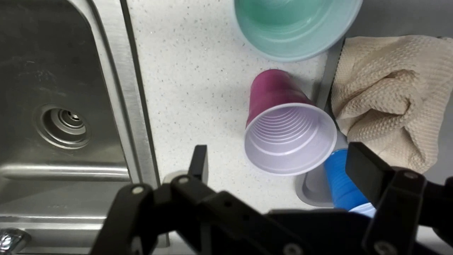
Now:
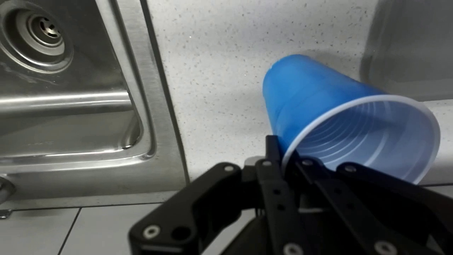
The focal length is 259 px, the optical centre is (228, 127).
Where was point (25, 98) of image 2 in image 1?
[47, 166]
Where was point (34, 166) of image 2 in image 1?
[50, 224]
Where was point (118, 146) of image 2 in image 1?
hidden
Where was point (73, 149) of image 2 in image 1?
[81, 212]
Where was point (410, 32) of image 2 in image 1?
hidden
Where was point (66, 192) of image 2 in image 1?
[70, 241]
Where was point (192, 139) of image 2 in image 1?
hidden
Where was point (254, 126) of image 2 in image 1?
hidden
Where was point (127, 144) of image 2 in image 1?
hidden
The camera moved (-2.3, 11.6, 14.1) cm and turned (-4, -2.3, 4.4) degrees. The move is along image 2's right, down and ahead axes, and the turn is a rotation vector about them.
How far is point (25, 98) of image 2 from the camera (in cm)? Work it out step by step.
Match in image 1: (47, 166)
Lens distortion: small
With the camera's turn undone = (47, 166) rotated by (4, 2.3, -4.4) degrees = (66, 160)
Parallax in y = 160 - 98 = 62 px
Pixels from centre = 160 - 127 = 33 px
Depth = (focal length · move down - pixels from centre · move ahead) / parallax = (259 · 11.6 - 33 · 14.1) / 62 = (3004.4 - 465.3) / 62 = 2539.1 / 62 = 41.0 cm
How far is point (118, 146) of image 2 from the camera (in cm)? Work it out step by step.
Match in image 1: hidden, so can't triangulate
Depth ≈ 37.9 cm
